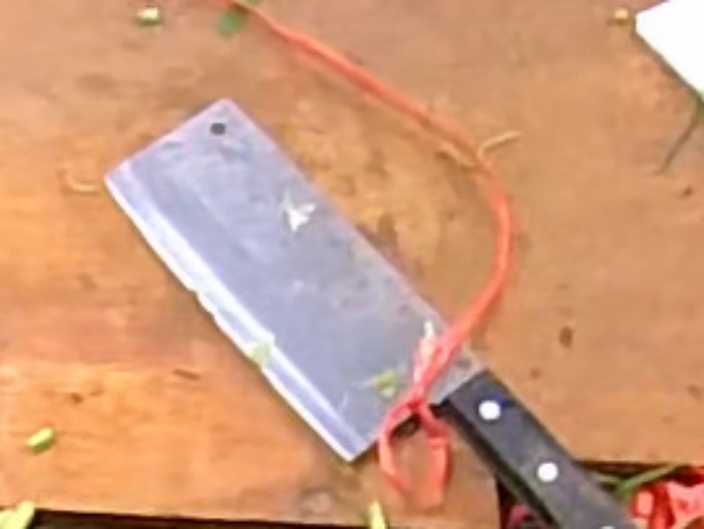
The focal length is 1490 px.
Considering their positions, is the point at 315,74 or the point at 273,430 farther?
the point at 315,74

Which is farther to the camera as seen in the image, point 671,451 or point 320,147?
point 320,147

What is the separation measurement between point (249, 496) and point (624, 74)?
259 millimetres

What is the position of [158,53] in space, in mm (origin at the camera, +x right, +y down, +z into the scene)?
(-90, -98, 690)

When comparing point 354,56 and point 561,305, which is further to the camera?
point 354,56

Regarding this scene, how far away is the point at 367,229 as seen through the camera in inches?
25.34

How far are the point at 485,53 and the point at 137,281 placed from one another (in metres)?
0.195

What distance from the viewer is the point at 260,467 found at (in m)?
0.584

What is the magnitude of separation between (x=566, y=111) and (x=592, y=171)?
0.033 m

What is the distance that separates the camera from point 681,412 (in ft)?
1.968

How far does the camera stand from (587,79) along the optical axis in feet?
2.231

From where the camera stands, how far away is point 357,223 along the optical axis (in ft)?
2.117

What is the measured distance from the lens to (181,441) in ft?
1.936

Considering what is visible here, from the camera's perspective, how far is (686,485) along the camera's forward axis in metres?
0.585

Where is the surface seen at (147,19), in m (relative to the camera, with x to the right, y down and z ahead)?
(-0.096, -0.116, 0.699)

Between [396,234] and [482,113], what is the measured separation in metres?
0.076

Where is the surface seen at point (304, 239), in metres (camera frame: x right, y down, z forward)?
(-0.020, -0.011, 0.633)

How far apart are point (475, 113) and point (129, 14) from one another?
0.170 m

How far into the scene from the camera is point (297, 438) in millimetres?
588

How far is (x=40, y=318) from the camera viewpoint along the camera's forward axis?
24.29 inches

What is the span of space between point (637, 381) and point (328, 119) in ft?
0.584
